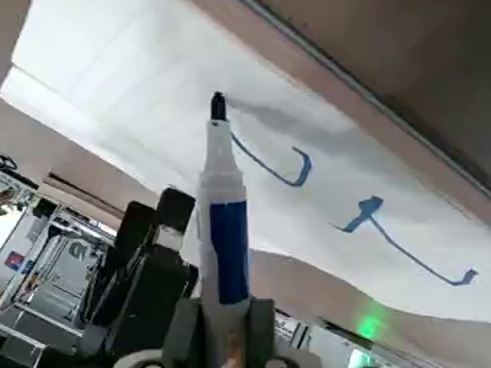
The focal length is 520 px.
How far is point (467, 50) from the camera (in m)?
0.09
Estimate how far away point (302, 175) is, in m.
0.17
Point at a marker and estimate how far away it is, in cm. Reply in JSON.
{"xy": [222, 207], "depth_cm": 13.9}
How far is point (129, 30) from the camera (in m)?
0.13
